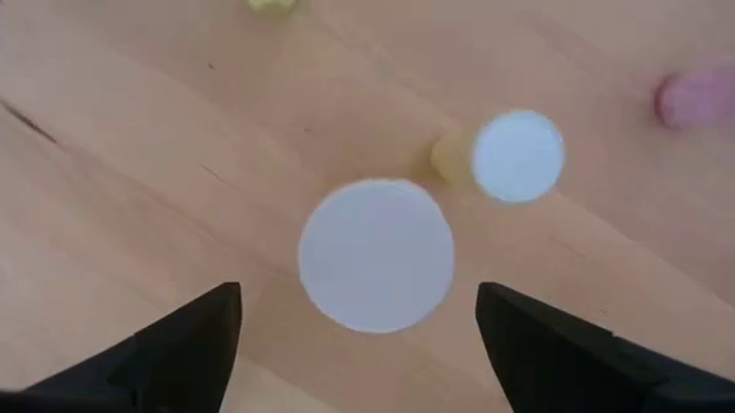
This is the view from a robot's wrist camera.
How far forward until the jaws are level with the round white cap seen at (378, 256) (m)? No need to be exact.
0.01 m

